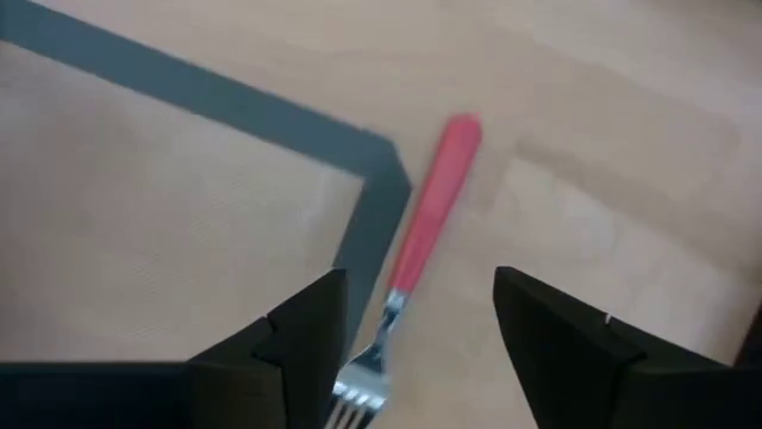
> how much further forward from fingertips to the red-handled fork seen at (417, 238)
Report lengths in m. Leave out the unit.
0.091
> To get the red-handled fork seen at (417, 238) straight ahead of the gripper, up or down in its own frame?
down
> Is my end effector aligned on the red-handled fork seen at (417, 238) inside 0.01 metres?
Nope.
